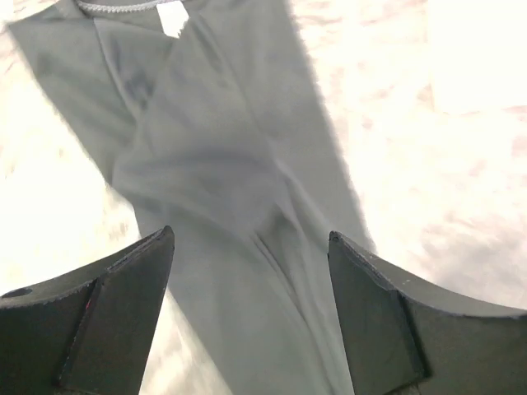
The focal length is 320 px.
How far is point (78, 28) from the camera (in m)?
0.25
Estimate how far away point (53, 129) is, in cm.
24.5
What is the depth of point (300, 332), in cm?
33.9
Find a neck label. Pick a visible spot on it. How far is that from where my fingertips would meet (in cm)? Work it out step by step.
Where the fingertips would meet: at (249, 238), depth ≈ 14.9 cm
Neck label: at (171, 16), depth ≈ 27.1 cm
Ahead = object depth − fingertip depth = 27.1 − 14.9 = 12.2 cm
Right of the fingertips ≈ -7.1 cm
Down from the fingertips ≈ -17.3 cm
Distance = √(ahead² + right² + down²) = √(12.2² + (-7.1)² + (-17.3)²) = 22.3 cm
